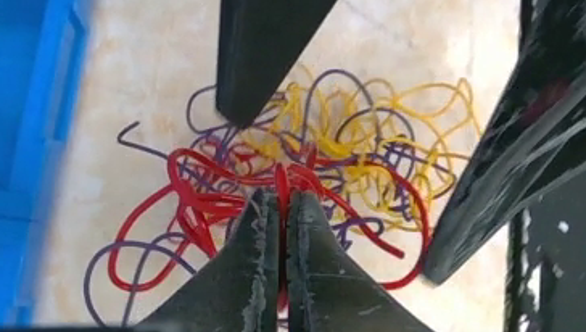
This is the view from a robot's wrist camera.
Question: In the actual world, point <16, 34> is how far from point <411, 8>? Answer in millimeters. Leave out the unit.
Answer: 240

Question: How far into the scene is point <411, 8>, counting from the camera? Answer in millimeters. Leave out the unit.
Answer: 423

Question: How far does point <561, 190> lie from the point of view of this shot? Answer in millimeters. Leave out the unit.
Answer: 411

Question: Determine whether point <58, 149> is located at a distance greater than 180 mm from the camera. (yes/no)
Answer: yes

